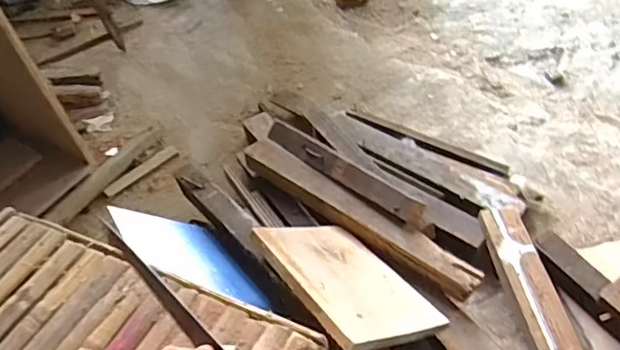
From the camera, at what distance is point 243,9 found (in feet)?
5.06

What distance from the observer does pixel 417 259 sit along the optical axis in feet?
2.66

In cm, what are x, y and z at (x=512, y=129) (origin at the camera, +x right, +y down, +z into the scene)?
(45.0, -10.1, 116.1)

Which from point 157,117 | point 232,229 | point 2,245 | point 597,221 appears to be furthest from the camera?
point 157,117

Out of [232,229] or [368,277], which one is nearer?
[368,277]

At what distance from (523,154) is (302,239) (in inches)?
21.64

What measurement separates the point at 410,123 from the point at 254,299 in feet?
1.90

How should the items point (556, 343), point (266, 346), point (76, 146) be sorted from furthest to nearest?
point (76, 146), point (556, 343), point (266, 346)

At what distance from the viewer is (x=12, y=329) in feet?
1.68

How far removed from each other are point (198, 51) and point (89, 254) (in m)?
0.96

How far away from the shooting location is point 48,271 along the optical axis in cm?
54.5

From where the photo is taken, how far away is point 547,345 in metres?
0.76

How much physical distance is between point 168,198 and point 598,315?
0.81m

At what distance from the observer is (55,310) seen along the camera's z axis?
520mm

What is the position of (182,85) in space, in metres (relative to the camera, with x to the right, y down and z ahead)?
(-0.305, -0.217, 1.350)

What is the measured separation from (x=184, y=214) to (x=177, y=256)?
269 mm

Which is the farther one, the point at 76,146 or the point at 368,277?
the point at 76,146

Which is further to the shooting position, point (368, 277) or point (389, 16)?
point (389, 16)

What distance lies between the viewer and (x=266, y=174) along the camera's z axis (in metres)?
1.04

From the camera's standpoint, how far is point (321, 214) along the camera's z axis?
0.94 meters

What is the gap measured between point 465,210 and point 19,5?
4.385 feet

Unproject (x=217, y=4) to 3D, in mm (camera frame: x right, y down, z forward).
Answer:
(-253, -476, 1541)

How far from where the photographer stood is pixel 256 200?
1.01 metres
